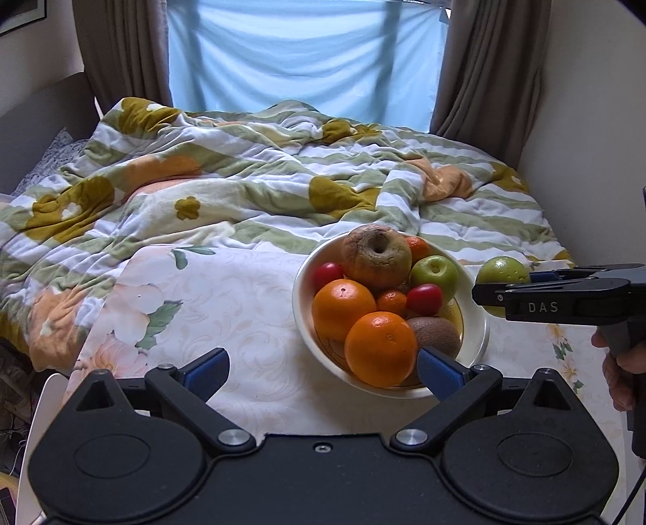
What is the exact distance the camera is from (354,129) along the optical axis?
3.406 ft

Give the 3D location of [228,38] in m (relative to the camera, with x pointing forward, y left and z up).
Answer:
(1.014, 0.440, 1.138)

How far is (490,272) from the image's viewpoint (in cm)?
21.4

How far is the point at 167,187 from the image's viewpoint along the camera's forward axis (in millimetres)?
688

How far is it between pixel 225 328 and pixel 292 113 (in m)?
1.03

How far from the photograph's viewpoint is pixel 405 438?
0.06 metres

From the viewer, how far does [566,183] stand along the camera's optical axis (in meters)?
0.80

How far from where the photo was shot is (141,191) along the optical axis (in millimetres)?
697

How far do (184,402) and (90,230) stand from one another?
862 millimetres

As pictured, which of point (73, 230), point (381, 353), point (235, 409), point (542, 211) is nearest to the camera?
point (381, 353)

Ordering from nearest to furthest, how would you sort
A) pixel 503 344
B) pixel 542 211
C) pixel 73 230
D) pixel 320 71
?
pixel 503 344 → pixel 73 230 → pixel 542 211 → pixel 320 71

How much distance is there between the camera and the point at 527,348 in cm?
28.8

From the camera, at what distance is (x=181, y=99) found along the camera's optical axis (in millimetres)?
1222

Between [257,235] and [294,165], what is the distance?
0.783 feet

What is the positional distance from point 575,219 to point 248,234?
106.9 centimetres

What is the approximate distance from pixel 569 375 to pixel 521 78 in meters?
1.30

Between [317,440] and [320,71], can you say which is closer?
[317,440]

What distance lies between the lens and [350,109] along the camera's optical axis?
1.29 meters

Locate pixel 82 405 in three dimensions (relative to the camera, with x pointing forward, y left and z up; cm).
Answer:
(6.5, 7.4, -3.8)

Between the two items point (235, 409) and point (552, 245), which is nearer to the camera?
point (235, 409)

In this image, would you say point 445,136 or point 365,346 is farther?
point 445,136

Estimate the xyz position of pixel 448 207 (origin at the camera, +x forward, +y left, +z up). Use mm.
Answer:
(783, -355, 210)

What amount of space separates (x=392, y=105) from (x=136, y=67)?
124.3 cm
